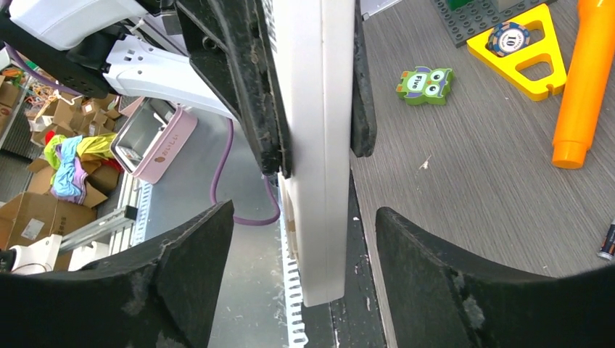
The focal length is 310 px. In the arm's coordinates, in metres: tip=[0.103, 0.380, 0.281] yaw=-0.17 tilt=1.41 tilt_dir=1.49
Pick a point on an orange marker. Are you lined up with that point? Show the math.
Orange marker: pixel (595, 46)
Where the gripper would land if lowered vertically: (420, 289)
Error right in the image ~ 0.226 m
Error up in the image ~ 0.220 m
Image right, in the arm's axes = (cos(yaw), sin(yaw)) = (cos(-0.17), sin(-0.17)) = (0.986, -0.169)
Image up, in the arm's axes = (-sin(yaw), cos(yaw)) = (0.169, 0.986)
Move = error right * image right + error up * image up = 0.226 * (0.986, -0.169) + 0.220 * (0.169, 0.986) = (0.260, 0.179) m
New position = tip + move = (0.103, 0.380) + (0.260, 0.179) = (0.363, 0.559) m
Distance to move = sqrt(0.260**2 + 0.179**2) = 0.316 m
Lined up (within 0.02 m)? 0.316 >= 0.02, so no
